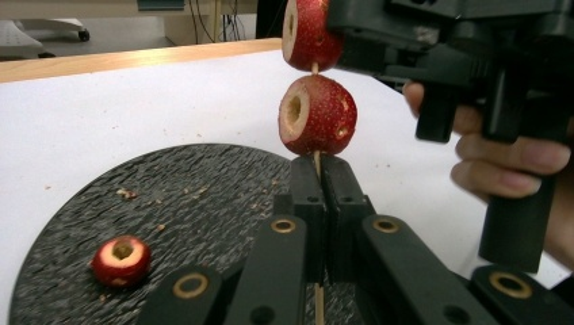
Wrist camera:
**Question:** For the spot at pixel (161, 91) and the spot at pixel (278, 176), whose distance to the camera is larger?
**Answer:** That would be the spot at pixel (161, 91).

**Question:** For the spot at pixel (532, 168) and the spot at pixel (182, 252), whose distance to the camera is larger?
**Answer:** That would be the spot at pixel (182, 252).

**Question:** Can you tell how far the spot at pixel (477, 244) is from the camera? Use cm.
**Answer:** It's 26.7 cm away.

